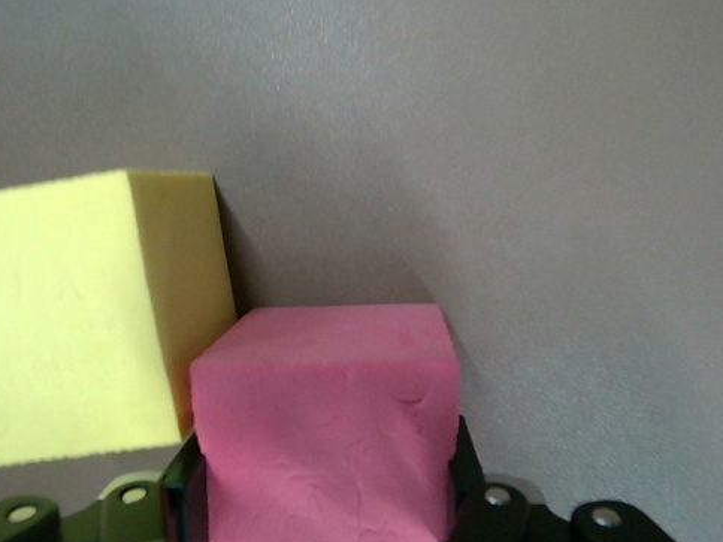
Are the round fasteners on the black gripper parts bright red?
No, they're silvery.

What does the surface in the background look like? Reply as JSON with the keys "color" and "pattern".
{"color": "gray", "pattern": "plain"}

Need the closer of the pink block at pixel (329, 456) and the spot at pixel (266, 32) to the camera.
The pink block at pixel (329, 456).

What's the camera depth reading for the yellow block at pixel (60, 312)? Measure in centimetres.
I'd say 12.8 cm.

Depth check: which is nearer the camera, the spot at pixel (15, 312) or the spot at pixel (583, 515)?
The spot at pixel (583, 515) is closer.

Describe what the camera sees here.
A pink block sits between the dark jaws of a gripper at the bottom of the view. A larger-looking yellow block is beside it on the left, partly cut off by the edge of the picture. The rest of the view is a plain gray surface with soft shadows.

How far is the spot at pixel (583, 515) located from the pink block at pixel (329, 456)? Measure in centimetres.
Around 5.2 cm.

